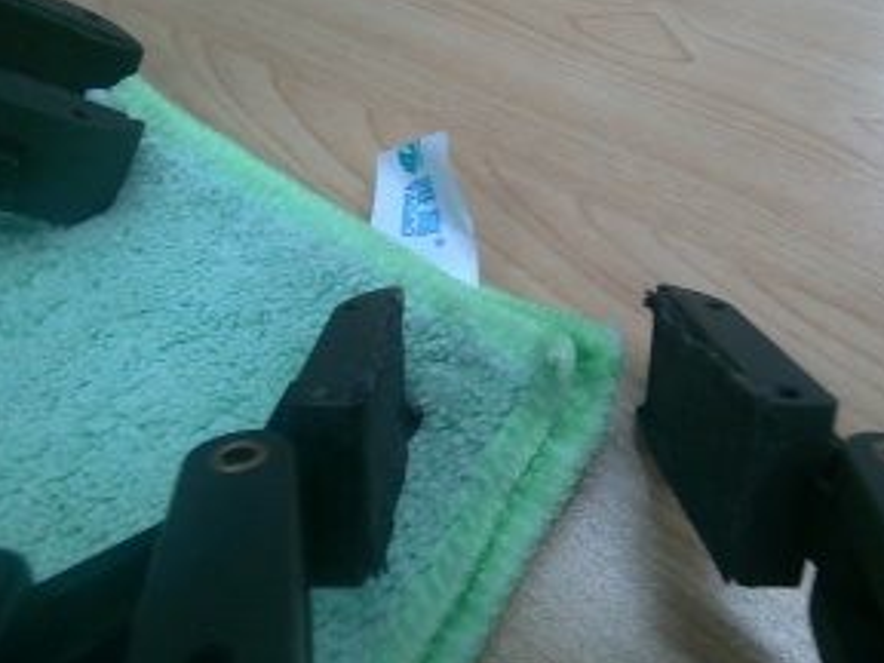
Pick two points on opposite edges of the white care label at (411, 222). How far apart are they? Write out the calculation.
Real span ≈ 1.4 cm
Opposite edges: (379, 232), (467, 205)
Apparent span = sqrt((467 - 379)^2 + (232 - 205)^2) = 92 px
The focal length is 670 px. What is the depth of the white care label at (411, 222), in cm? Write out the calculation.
Distance = focal length * real span / apparent span = 670 * 1.4 / 92 = 10.2 cm
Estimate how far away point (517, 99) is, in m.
0.149
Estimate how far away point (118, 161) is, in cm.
12.4
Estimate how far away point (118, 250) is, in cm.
12.4
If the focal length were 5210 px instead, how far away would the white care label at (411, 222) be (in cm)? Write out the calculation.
Distance = focal length * real span / apparent span = 5210 * 1.4 / 92 = 79.3 cm
